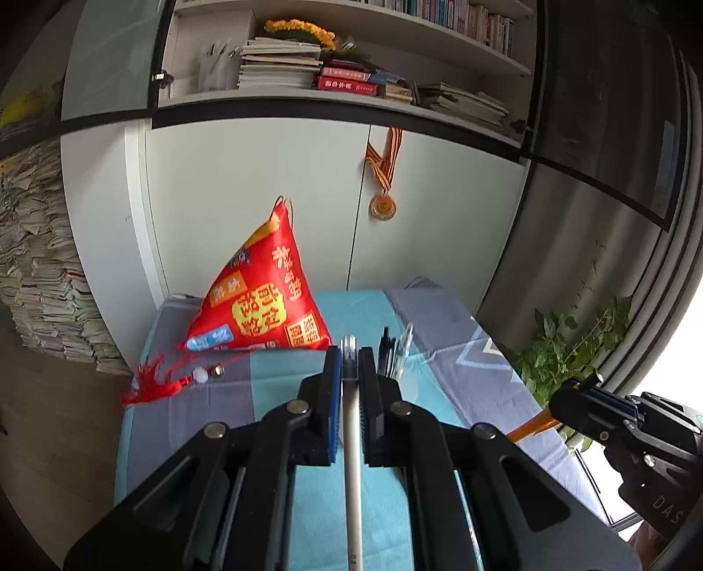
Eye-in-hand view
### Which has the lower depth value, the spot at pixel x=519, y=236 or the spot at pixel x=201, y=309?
The spot at pixel x=201, y=309

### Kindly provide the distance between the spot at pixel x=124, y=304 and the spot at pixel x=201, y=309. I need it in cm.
51.6 cm

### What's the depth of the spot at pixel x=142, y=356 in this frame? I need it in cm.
29.8 cm

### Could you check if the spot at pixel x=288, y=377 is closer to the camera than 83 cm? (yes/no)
Yes

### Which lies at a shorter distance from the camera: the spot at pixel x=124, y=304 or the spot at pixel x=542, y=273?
The spot at pixel x=124, y=304

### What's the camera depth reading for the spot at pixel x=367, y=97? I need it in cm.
49.9 cm

